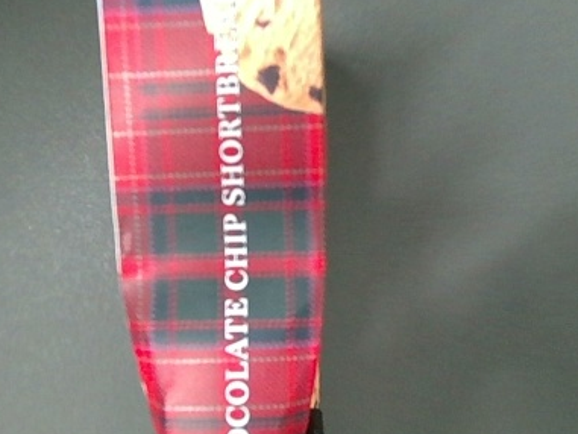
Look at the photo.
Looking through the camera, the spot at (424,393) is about 20.9 centimeters away.
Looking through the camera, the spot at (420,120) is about 20.5 centimeters away.
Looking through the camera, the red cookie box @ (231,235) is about 10.8 centimeters away.
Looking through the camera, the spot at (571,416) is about 20.4 centimeters away.
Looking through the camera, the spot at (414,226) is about 20.7 centimeters away.
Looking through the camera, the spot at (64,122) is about 21.9 centimeters away.
